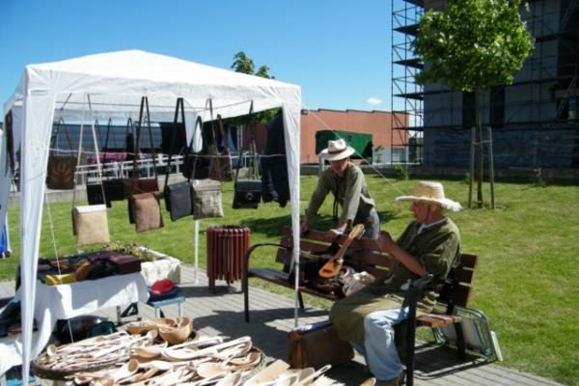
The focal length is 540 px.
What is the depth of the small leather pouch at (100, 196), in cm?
628.5
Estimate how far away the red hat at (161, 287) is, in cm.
505.1
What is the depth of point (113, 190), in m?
6.23
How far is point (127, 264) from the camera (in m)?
4.56
